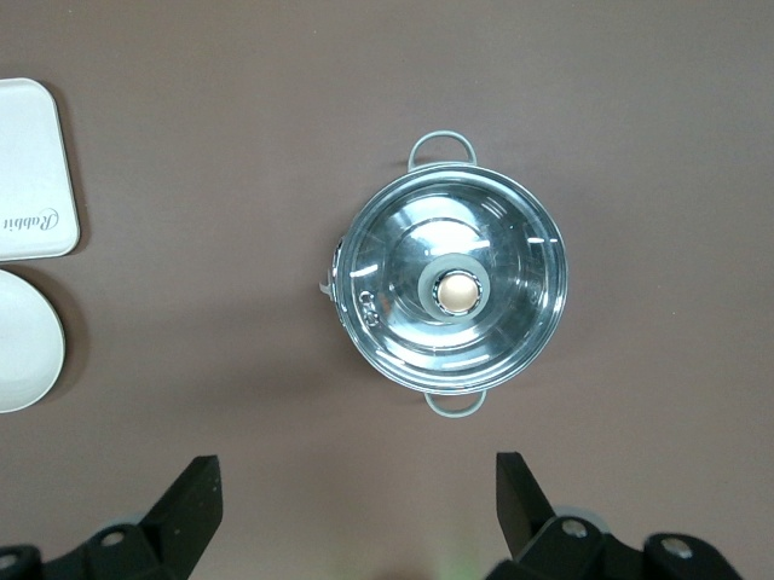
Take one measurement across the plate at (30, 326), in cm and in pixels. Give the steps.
Actual span ≈ 16.2 cm
Edges: (32, 286), (32, 404)
Span in the image = 404 - 286 = 118 px
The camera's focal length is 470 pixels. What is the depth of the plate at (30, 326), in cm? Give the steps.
Depth = focal length · actual span / span in the image = 470 · 16.2 / 118 = 64.5 cm
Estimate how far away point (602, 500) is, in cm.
66.6
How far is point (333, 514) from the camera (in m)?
0.67
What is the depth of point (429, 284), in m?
0.45
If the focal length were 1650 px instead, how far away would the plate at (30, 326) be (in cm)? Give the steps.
Depth = focal length · actual span / span in the image = 1650 · 16.2 / 118 = 226.5 cm
